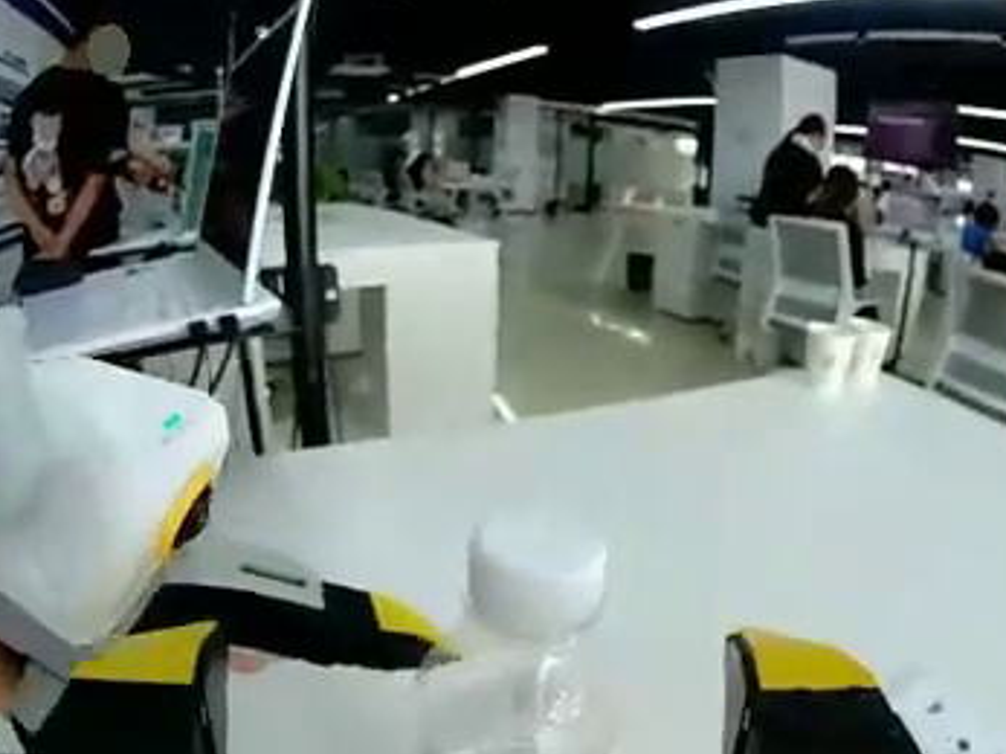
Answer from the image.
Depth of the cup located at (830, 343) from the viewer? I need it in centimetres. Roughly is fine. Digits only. 70
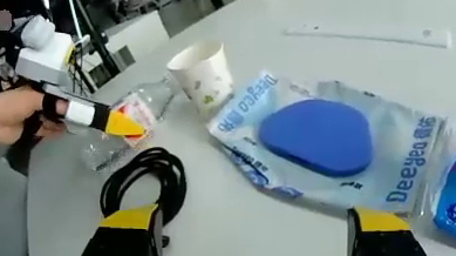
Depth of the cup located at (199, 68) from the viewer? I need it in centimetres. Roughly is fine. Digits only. 25
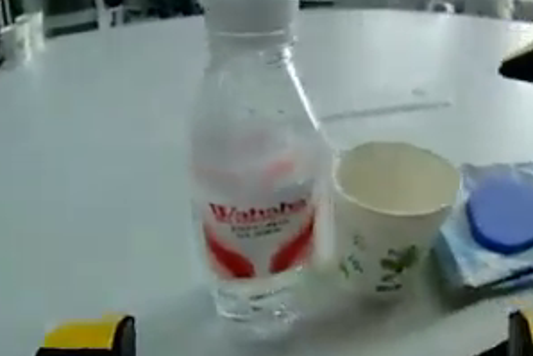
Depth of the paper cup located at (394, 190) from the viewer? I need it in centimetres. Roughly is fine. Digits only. 23
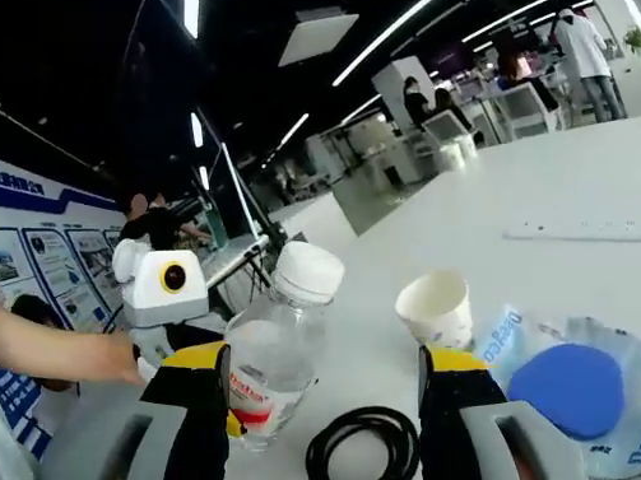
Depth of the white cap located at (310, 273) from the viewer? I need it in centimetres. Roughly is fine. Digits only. 12
